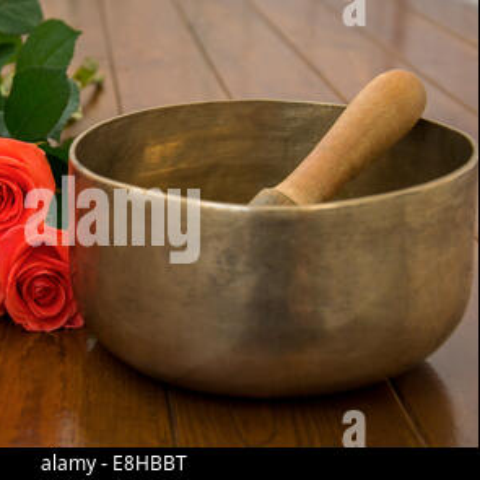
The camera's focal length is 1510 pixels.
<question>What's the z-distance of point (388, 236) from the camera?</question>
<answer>roughly 54.6 cm</answer>
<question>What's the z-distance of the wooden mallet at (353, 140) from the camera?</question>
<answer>roughly 61.6 cm</answer>
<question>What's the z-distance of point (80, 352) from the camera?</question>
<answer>roughly 64.4 cm</answer>
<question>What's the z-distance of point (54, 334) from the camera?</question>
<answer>roughly 66.3 cm</answer>
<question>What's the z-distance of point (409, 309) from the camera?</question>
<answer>roughly 56.1 cm</answer>
